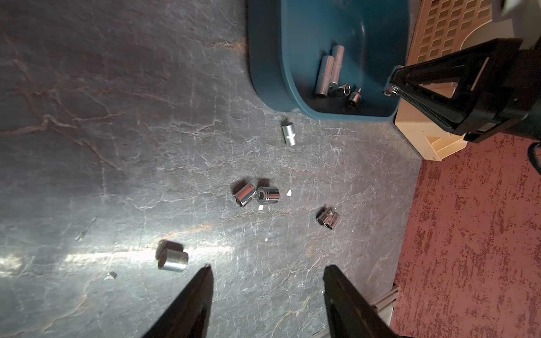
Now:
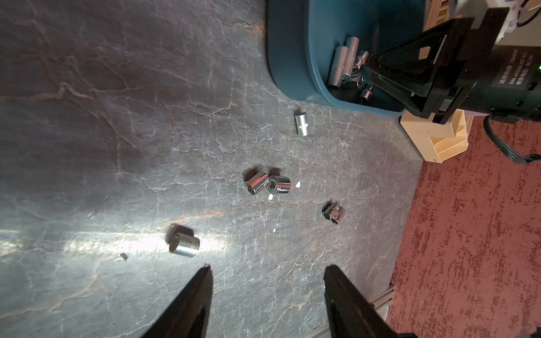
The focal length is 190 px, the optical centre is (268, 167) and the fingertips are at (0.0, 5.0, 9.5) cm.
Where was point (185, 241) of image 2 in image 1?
[173, 257]
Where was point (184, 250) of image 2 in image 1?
[172, 265]
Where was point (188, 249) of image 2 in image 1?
[177, 265]
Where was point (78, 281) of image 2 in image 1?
[69, 301]
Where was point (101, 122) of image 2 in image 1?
[85, 148]
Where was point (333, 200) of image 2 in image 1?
[327, 206]
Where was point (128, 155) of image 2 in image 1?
[113, 177]
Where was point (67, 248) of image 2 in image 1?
[56, 271]
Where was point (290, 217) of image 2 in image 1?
[282, 226]
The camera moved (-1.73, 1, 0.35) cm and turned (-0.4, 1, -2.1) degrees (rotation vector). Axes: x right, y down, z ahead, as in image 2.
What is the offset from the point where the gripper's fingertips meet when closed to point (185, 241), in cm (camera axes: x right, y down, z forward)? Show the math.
Same point in image 1: (173, 257)
Lens distortion: small
Corrected for the turn = (173, 257) rotated by (0.4, -1, 2.1) degrees = (166, 253)
Parallax in x = 166 - 185 = -19 px
Pixels from centre = 166 - 268 = -102 px
Depth = (focal length · move right - pixels from centre · move ahead) / parallax = (190 · (-1.73) - (-102) · 0.35) / (-19) = (-328.7 - (-35.7)) / (-19) = -293 / (-19) = 15.4 cm
Right of the camera ≈ -6.7 cm
Down from the camera ≈ 5.6 cm
Offset = (right, down, depth) - fingertips = (-6.7, 5.6, 15.4) - (0.0, 5.0, 9.5) = (-6.7, 0.6, 5.9) cm
If I closed now, would that point be between the fingertips? no
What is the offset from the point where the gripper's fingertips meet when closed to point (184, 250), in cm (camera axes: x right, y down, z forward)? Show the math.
Same point in image 1: (172, 265)
Lens distortion: small
Corrected for the turn = (172, 265) rotated by (0.4, -1, 2.1) degrees = (165, 261)
Parallax in x = 165 - 184 = -19 px
Pixels from centre = 165 - 268 = -103 px
Depth = (focal length · move right - pixels from centre · move ahead) / parallax = (190 · (-1.73) - (-103) · 0.35) / (-19) = (-328.7 - (-36.05)) / (-19) = -292.65 / (-19) = 15.4 cm
Right of the camera ≈ -6.8 cm
Down from the camera ≈ 6.2 cm
Offset = (right, down, depth) - fingertips = (-6.8, 6.2, 15.4) - (0.0, 5.0, 9.5) = (-6.8, 1.2, 5.9) cm
If I closed now, would that point be between the fingertips? no
